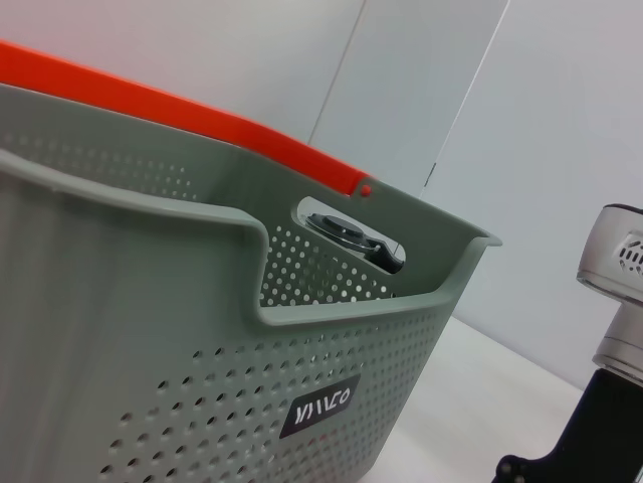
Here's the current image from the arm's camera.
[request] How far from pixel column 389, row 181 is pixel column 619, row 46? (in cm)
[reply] That's roughly 35.5 cm.
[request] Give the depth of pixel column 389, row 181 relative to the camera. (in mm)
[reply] 877 mm, roughly.
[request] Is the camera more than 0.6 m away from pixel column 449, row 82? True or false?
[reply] true
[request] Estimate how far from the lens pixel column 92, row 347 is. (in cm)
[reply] Looks like 16.9 cm.
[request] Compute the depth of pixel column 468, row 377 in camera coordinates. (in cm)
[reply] It's 72.6 cm away.
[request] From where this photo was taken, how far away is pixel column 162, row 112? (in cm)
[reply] Estimated at 45.3 cm.
